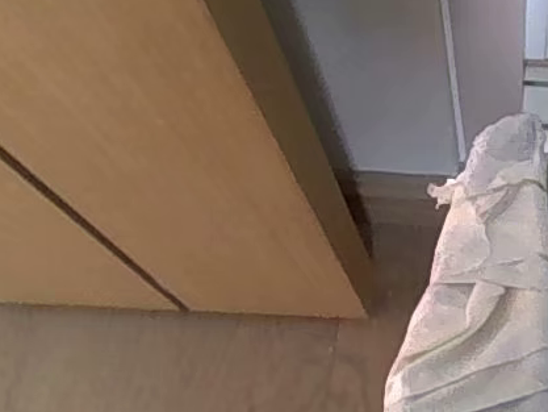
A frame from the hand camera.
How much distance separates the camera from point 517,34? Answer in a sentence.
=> In this image, the depth of point 517,34 is roughly 54.3 centimetres.
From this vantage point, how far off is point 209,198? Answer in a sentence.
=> The image puts point 209,198 at a depth of 52.9 centimetres.
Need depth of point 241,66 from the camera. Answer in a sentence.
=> Point 241,66 lies at roughly 39.3 centimetres from the camera.
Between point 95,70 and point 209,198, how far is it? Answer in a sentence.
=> In the real scene, point 209,198 and point 95,70 are separated by 13.7 centimetres, point to point.
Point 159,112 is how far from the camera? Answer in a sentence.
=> In this image, the depth of point 159,112 is roughly 43.7 centimetres.
